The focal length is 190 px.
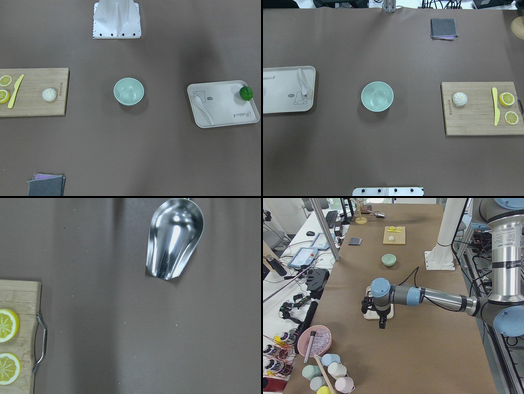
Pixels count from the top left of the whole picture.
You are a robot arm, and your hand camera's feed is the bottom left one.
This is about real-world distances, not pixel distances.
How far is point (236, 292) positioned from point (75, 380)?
0.36m

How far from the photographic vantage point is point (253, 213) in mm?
385

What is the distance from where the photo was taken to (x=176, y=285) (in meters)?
0.38

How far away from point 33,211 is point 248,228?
447 millimetres

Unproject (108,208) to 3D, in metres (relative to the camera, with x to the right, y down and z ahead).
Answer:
(-0.047, -0.181, 0.392)

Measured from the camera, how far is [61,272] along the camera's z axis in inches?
15.20

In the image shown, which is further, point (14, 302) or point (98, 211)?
point (98, 211)

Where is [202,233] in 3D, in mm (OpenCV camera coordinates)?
(146, -126, 384)

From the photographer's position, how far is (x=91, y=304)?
0.38m

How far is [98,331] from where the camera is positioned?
378mm

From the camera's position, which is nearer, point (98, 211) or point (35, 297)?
point (35, 297)

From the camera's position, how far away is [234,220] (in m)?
0.39

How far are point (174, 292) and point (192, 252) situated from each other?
88 mm

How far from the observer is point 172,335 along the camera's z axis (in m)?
0.38

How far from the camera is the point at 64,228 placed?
0.39 meters

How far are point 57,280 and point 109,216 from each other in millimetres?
170
